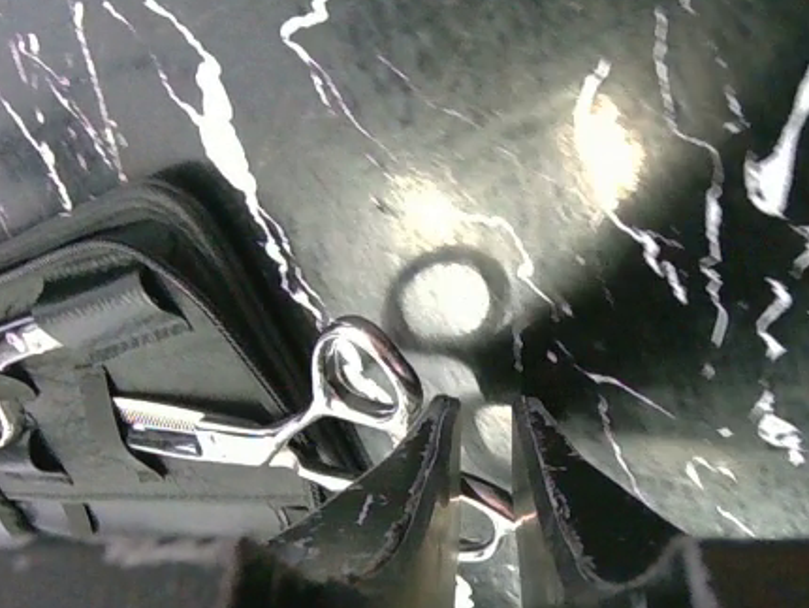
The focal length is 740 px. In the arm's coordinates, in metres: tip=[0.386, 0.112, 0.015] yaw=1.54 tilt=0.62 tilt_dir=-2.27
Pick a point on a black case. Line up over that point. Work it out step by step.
Black case: at (70, 479)
Where the gripper would land: (495, 398)
Gap right in the picture ≈ -0.170 m
Gap up in the picture ≈ -0.087 m
Picture right, in the arm's axes = (cos(yaw), sin(yaw)) = (cos(1.54), sin(1.54)) = (0.031, 1.000)
Picture up, in the arm's axes = (-sin(yaw), cos(yaw)) = (-1.000, 0.031)
Move = gap right * picture right + gap up * picture up = -0.170 * (0.031, 1.000) + (-0.087) * (-1.000, 0.031) = (0.082, -0.173) m
Goal = tip + move = (0.386, 0.112) + (0.082, -0.173) = (0.468, -0.061) m
Distance to move = sqrt(0.082^2 + (-0.173)^2) = 0.191 m
Lined up to begin with (within 0.02 m)? 0.191 >= 0.02, so no
